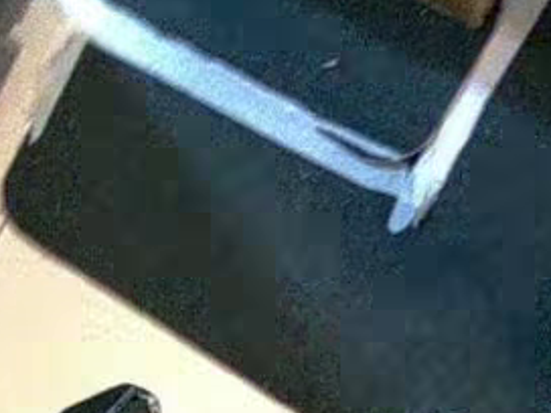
real distance the dark mat located at (361, 288) to the point at (185, 185) (millimetres): 158
straight-line distance the point at (329, 84) to the point at (306, 274) (millimetres): 148
camera range to the dark mat located at (361, 288) (millimetres): 640
